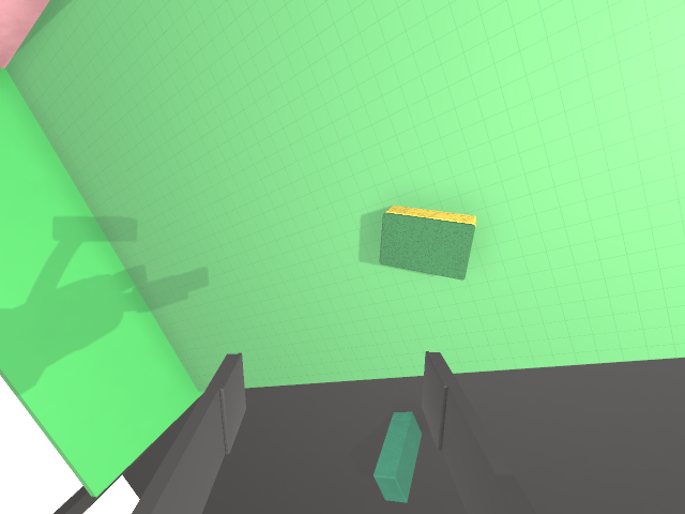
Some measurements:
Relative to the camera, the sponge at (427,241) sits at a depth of 365 mm.
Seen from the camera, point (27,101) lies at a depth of 596 mm.
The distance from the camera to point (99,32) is 479 mm.
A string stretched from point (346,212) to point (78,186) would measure 554 mm.
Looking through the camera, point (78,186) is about 632 mm away.
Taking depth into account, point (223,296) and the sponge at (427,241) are 392 mm apart.
